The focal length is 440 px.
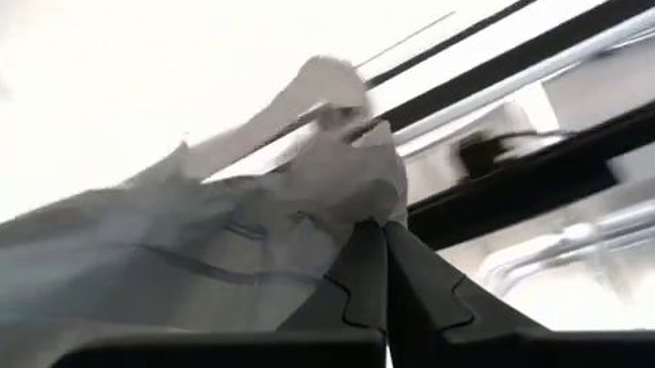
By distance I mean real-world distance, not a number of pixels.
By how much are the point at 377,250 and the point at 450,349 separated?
0.031 m

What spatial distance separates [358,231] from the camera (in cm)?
9.9

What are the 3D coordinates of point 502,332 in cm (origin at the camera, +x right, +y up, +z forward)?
(2.3, -1.9, 5.7)

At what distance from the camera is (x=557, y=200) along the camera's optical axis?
0.488 meters

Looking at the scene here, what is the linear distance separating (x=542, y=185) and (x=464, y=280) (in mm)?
468

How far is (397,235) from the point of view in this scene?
96 millimetres

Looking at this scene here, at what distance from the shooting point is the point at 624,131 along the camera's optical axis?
451 millimetres

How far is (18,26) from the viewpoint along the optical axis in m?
1.931

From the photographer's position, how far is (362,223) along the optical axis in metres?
0.103

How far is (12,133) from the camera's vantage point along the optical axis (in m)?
2.375

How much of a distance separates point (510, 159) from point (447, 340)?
1.560 feet

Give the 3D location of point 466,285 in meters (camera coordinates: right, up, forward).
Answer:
(0.023, -0.017, 0.071)

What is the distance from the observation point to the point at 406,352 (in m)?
0.081

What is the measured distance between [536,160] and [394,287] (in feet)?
1.498

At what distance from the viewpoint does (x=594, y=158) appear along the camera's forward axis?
0.463 m

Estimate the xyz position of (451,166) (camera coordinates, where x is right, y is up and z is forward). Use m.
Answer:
(0.147, 0.021, 0.516)
